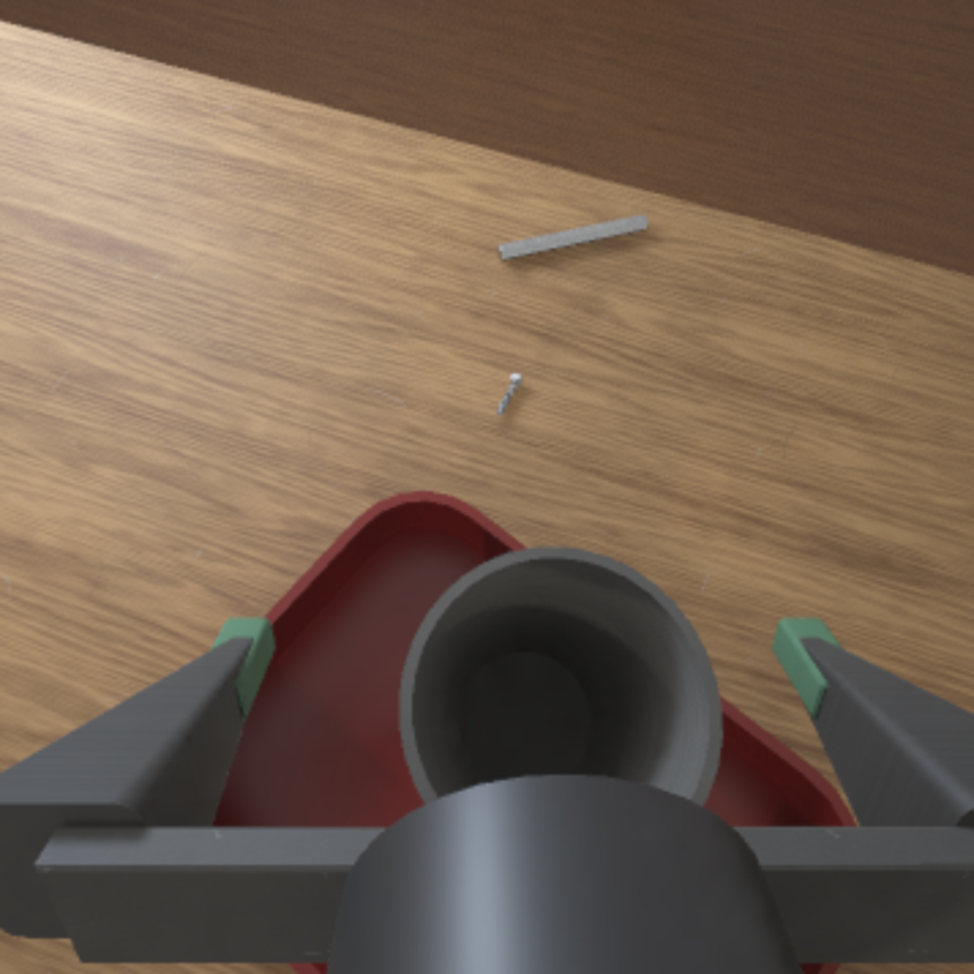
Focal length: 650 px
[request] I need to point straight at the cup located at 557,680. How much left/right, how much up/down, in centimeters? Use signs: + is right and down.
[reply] 1.9, 7.9
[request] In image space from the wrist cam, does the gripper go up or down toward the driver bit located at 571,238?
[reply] up
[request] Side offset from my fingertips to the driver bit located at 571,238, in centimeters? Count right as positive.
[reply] 3.6
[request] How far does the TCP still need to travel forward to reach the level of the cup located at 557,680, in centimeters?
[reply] 7.0
